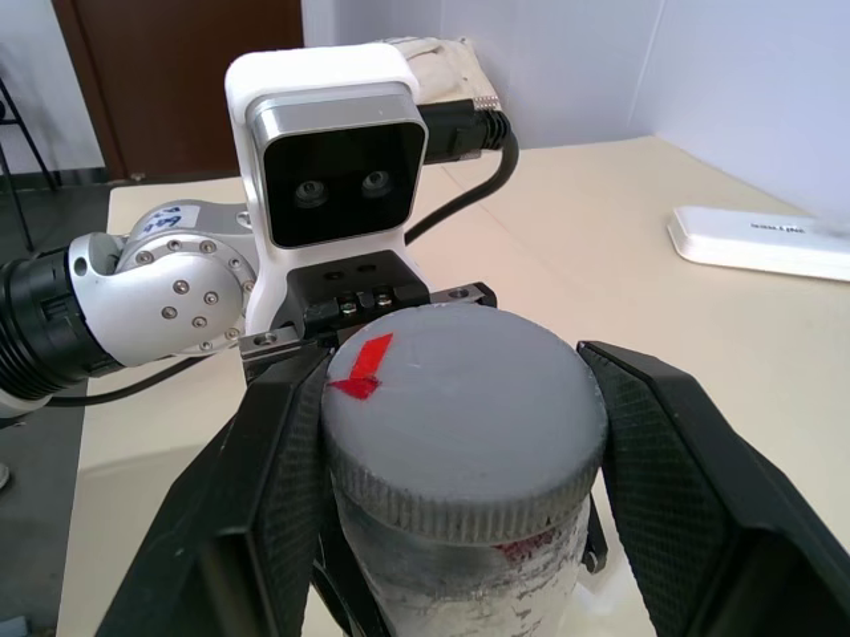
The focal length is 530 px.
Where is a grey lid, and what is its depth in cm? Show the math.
Pixel: (473, 445)
Opposite edges: (325, 396), (601, 451)
Size in the image = √((601 - 325)² + (451 - 396)²) = 281 px
True size ≈ 4.4 cm
Depth = focal length · true size / size in the image = 530 · 4.4 / 281 = 8.3 cm
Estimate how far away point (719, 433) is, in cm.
6.5
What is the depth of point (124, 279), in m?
0.199
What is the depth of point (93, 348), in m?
0.208
